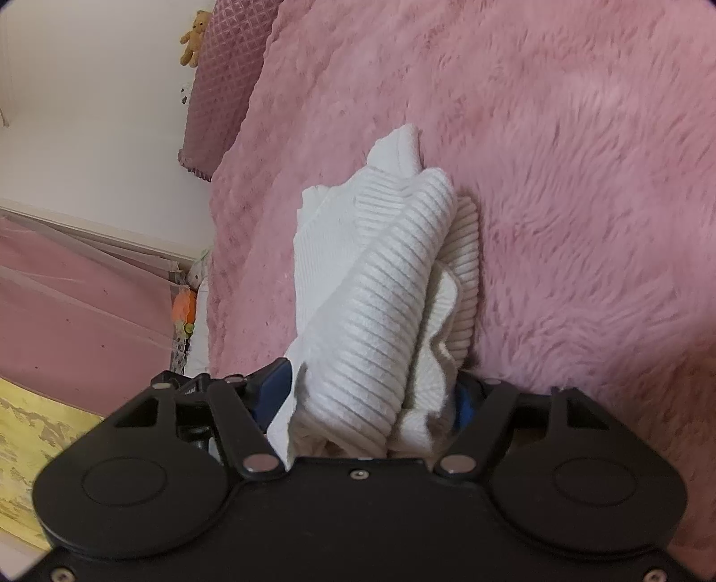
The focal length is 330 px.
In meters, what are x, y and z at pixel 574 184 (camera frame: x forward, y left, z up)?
(0.097, -0.077, 0.039)

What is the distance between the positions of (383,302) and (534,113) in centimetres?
10.9

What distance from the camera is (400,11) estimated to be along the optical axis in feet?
1.036

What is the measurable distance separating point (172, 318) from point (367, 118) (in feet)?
4.839

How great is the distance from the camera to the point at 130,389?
121.6cm

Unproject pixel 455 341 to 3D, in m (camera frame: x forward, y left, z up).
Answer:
(0.118, -0.035, -0.018)

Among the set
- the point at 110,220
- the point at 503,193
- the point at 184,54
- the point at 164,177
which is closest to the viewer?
the point at 503,193

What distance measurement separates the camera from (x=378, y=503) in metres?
0.049

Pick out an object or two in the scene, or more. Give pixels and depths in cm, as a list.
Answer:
- quilted mauve pillow (223, 75): 117.7 cm
- small teddy (193, 38): 112.2 cm
- bedspread (581, 201): 9.4 cm

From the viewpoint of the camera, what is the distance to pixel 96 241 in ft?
4.258

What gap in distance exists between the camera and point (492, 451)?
61 mm

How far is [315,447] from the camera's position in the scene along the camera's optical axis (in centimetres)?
11.0

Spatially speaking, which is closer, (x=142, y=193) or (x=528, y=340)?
(x=528, y=340)

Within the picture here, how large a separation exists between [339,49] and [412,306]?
714 millimetres

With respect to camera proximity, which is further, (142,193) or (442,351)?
(142,193)

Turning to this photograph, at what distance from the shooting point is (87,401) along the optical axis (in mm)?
1061

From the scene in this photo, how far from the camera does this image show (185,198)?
170.2 centimetres

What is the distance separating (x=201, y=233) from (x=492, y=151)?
181.1 cm
